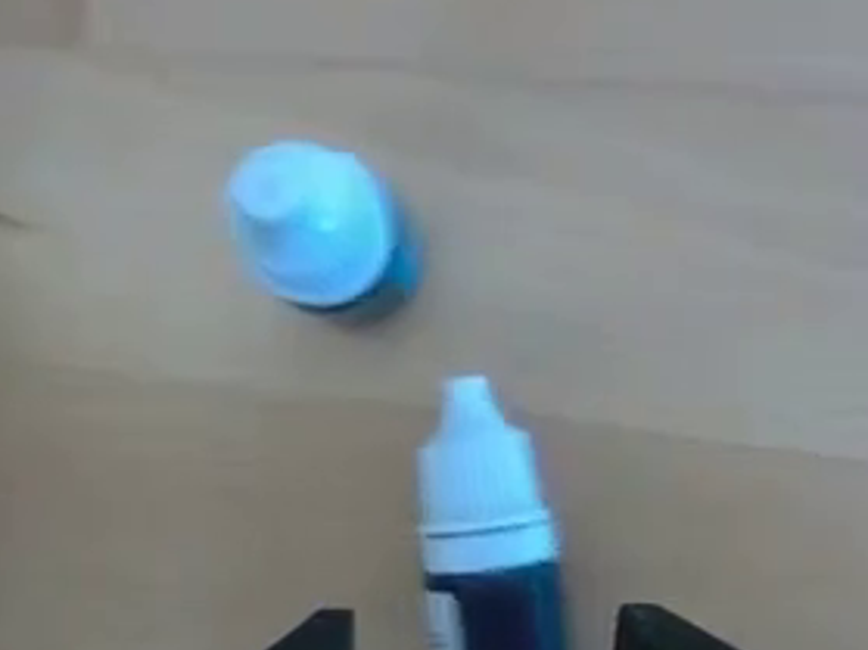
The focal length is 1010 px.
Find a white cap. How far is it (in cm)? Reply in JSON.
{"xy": [309, 197], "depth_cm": 10.6}
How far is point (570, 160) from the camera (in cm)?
13.8
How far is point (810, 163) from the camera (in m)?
0.133
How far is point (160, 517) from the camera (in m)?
0.151
